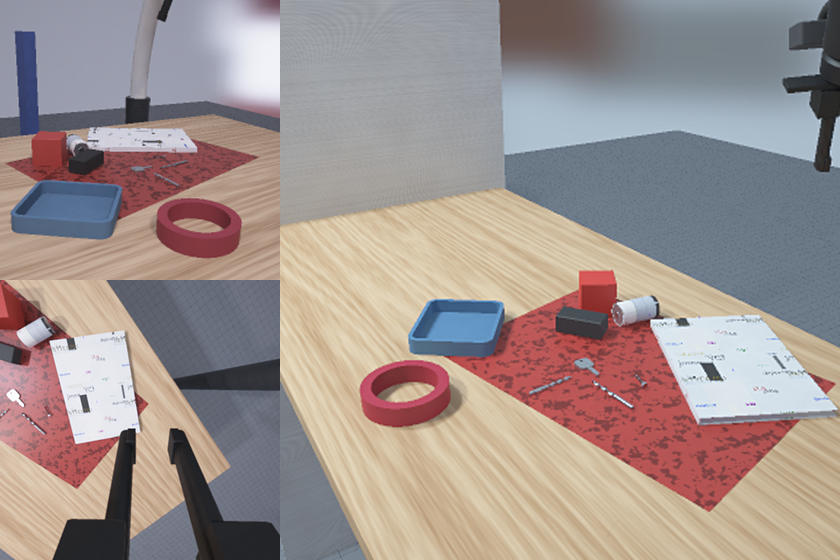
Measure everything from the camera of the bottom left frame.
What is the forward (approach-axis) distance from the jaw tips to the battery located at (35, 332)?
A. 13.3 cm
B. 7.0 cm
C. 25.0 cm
C. 25.0 cm
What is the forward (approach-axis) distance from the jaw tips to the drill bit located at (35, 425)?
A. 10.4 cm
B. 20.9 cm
B. 20.9 cm
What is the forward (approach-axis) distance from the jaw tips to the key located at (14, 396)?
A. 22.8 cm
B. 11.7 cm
A. 22.8 cm
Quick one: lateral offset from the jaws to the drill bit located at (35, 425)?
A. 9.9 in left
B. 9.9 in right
A. 9.9 in left
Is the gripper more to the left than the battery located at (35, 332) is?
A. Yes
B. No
B. No
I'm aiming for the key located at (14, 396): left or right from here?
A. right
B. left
B. left
